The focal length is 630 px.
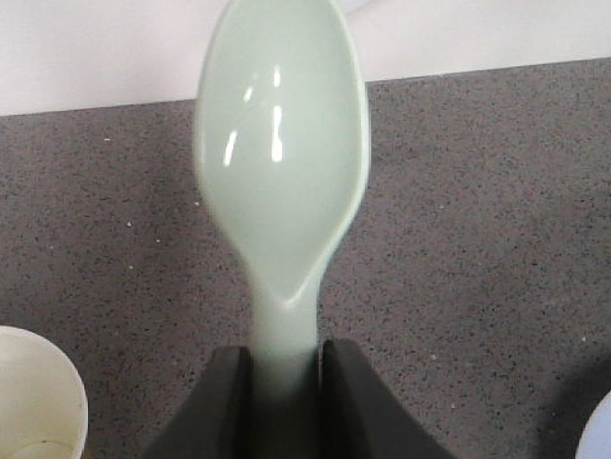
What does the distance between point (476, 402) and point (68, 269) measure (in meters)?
0.27

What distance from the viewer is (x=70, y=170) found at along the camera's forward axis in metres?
0.45

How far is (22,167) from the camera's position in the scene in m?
0.44

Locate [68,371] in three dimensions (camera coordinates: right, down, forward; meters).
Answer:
(-0.099, 0.060, 0.261)

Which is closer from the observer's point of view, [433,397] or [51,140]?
[433,397]

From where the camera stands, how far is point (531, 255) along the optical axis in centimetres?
47.1

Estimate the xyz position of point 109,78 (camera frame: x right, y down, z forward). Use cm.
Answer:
(-15.4, -11.9, 49.0)

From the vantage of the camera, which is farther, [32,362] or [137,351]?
[137,351]

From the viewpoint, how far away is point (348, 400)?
93 mm

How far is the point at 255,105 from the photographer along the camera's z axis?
0.392 feet

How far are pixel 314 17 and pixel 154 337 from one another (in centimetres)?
30.0

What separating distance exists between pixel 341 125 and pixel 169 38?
38.5 centimetres

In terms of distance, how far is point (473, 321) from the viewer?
432mm

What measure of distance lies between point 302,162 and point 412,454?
5.8 cm

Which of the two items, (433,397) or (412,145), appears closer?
(433,397)

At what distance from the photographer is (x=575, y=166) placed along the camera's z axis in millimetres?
528

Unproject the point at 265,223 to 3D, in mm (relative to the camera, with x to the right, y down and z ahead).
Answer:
(-7, -1, 117)

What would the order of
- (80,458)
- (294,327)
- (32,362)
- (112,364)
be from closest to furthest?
(294,327)
(80,458)
(32,362)
(112,364)

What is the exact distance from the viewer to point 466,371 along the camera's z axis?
1.345 ft

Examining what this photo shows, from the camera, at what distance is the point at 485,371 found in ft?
1.35

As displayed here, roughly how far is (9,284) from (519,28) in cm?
44.7

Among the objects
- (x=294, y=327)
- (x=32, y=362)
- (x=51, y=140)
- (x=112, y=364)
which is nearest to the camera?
(x=294, y=327)

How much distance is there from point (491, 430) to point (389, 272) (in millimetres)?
119
